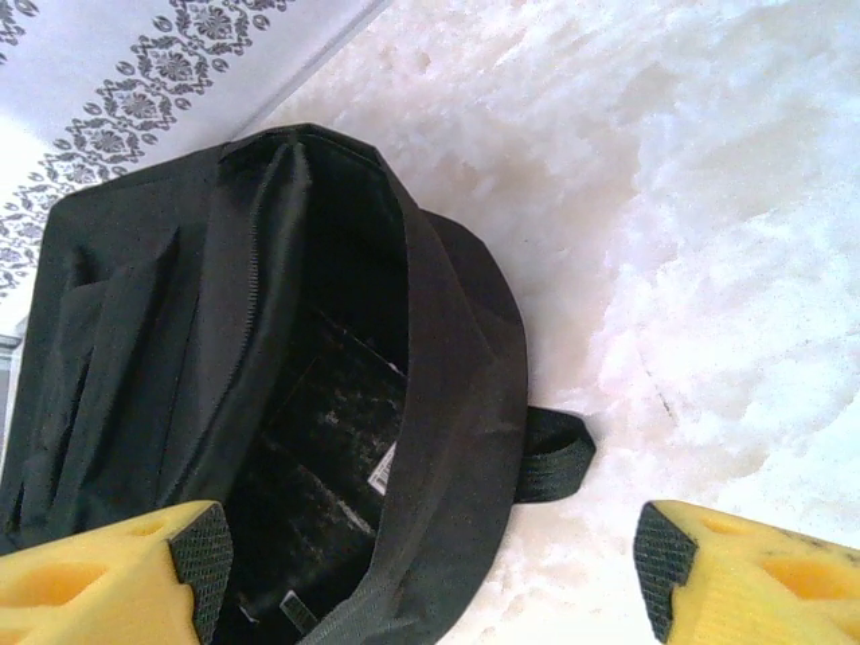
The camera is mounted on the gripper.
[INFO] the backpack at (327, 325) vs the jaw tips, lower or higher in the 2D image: Higher.
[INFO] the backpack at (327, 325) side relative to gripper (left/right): Left.
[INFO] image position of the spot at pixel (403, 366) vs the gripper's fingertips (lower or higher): Higher.
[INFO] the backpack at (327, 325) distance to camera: 333 millimetres.
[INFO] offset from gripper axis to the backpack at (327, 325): Left by 64 millimetres and down by 71 millimetres.
